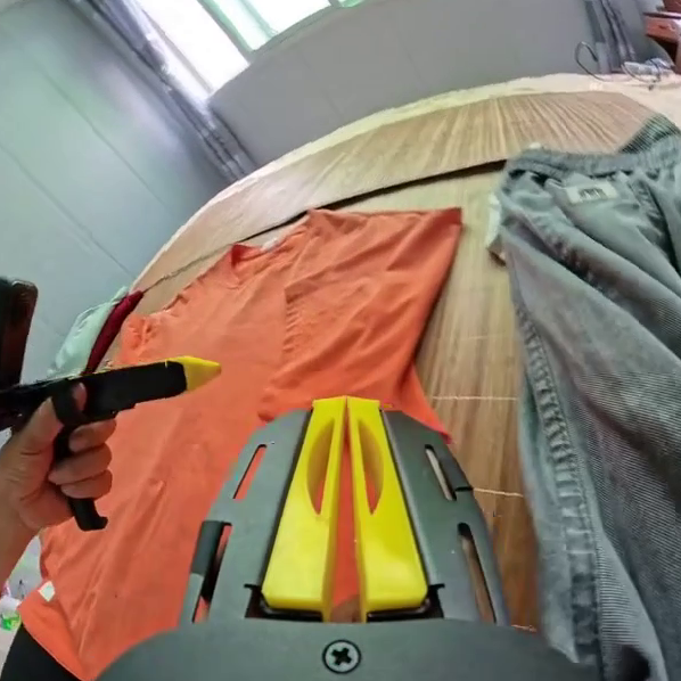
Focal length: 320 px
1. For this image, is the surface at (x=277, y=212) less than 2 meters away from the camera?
Yes
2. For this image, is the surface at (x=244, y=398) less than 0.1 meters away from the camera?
No
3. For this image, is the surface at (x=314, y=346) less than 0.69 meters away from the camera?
Yes
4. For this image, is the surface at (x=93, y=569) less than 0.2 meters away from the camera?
No
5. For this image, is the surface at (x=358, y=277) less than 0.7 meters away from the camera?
Yes
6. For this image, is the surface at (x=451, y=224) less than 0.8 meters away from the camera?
Yes
